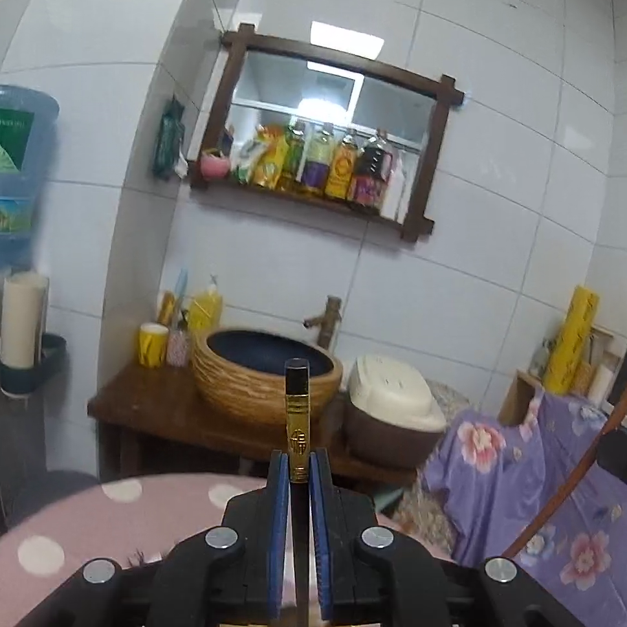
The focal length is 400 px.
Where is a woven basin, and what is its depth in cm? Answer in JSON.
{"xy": [253, 356], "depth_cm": 111.1}
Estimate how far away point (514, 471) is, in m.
0.884
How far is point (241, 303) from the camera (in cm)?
122.1
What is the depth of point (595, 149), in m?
1.034
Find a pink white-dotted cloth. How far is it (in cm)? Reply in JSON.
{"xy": [131, 519], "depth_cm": 53.2}
